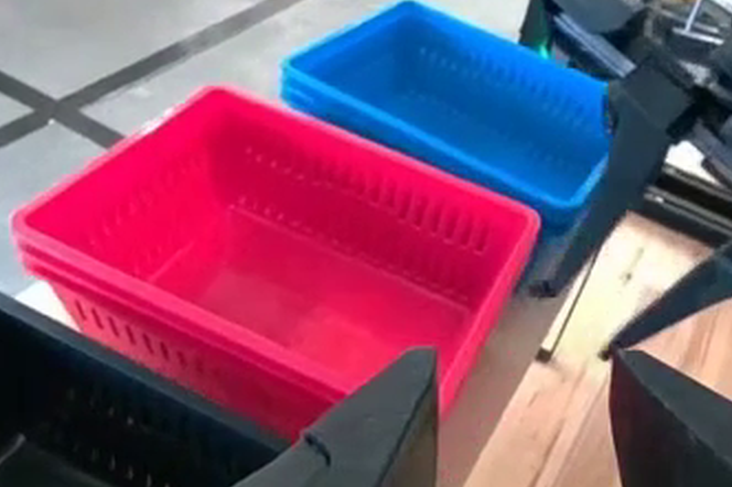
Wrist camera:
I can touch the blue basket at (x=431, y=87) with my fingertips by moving 36 mm left, 7 mm up and 337 mm forward.
